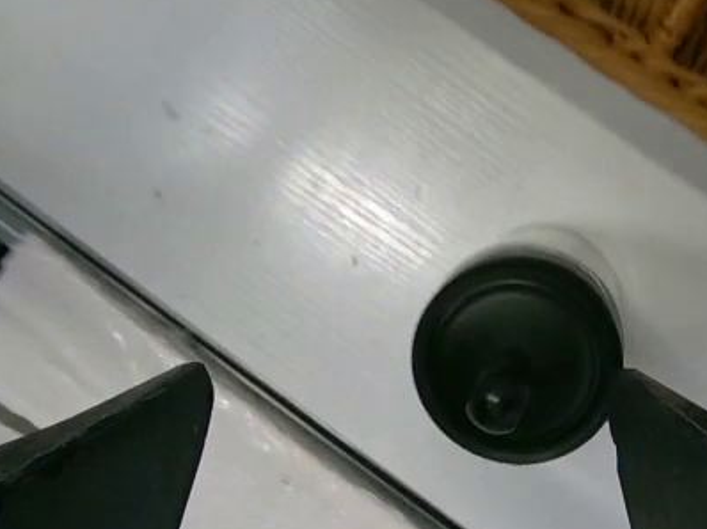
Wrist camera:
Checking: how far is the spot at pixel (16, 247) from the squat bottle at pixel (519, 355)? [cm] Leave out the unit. 29.4
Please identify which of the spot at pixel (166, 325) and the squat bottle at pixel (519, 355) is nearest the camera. squat bottle at pixel (519, 355)
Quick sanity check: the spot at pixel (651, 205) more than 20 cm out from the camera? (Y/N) Y
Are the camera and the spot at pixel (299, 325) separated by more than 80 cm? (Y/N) N
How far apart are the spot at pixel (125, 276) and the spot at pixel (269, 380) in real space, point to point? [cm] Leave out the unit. 9.1
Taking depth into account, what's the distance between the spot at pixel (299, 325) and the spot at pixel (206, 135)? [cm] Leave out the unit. 9.9
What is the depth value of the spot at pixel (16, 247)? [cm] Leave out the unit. 38.0
